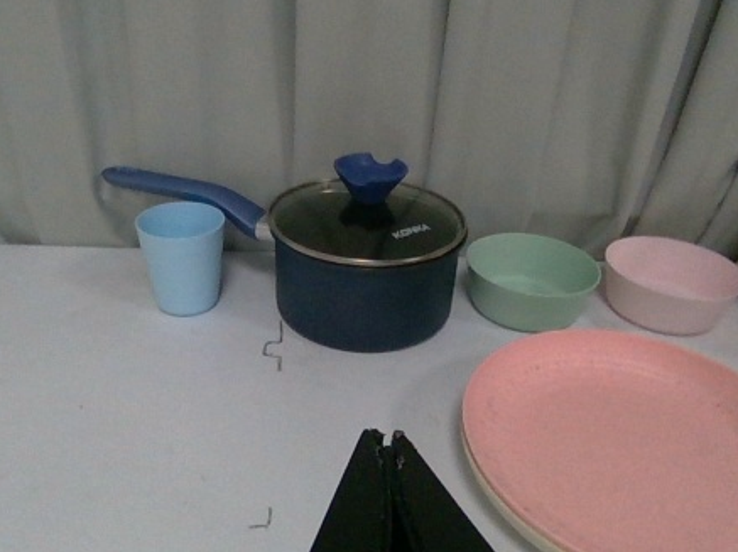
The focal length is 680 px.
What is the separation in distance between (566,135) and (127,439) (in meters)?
0.47

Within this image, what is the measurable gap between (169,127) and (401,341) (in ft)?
0.93

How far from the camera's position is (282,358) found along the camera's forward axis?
0.55 m

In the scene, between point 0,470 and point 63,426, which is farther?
point 63,426

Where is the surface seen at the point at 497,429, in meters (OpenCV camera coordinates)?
(0.088, 0.106, 0.472)

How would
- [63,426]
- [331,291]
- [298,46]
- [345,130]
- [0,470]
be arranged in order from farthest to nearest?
[345,130] > [298,46] > [331,291] > [63,426] > [0,470]

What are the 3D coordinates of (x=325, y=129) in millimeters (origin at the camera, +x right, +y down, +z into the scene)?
(-41, -133, 614)

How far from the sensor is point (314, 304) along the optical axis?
1.785 feet

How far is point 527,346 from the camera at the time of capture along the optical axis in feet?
1.73

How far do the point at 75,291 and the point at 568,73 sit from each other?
1.600ft

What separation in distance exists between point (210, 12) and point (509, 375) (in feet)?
1.24

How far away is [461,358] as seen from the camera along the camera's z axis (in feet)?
1.85

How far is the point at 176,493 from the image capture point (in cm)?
41.3

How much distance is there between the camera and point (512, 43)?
58.0 centimetres

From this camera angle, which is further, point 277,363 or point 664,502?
point 277,363

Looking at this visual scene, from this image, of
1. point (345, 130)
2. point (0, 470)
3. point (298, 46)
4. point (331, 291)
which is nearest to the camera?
point (0, 470)

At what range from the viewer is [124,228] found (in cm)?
66.5

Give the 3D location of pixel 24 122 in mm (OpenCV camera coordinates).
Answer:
(-311, -139, 586)

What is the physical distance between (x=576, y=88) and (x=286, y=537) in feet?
1.51

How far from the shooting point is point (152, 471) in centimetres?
42.9

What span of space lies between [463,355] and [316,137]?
23.6cm

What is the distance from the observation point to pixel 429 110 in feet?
2.02
